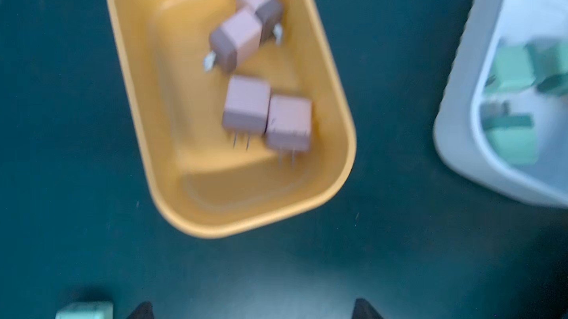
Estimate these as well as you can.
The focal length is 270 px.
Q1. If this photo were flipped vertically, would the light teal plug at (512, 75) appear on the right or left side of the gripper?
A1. right

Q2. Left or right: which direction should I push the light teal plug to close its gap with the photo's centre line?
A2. left

